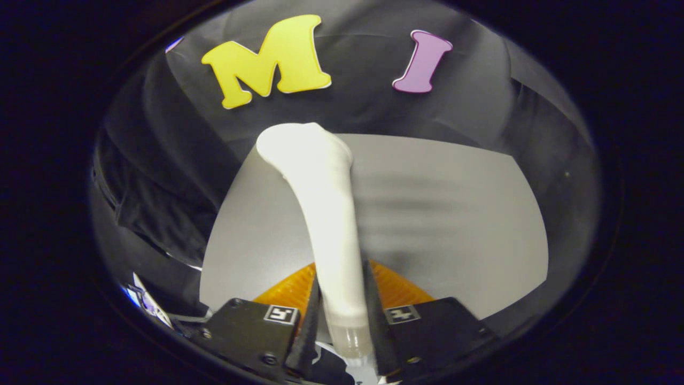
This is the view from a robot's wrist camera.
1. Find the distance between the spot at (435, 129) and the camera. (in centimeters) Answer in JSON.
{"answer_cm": 56.4}
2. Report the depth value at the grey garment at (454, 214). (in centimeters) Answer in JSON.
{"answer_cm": 20.4}
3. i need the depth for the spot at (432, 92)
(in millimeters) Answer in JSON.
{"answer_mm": 424}
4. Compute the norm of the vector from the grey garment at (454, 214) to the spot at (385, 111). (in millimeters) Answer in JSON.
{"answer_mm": 465}
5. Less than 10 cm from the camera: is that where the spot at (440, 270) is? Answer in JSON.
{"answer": false}
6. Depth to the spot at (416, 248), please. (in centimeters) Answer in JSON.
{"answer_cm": 18.3}
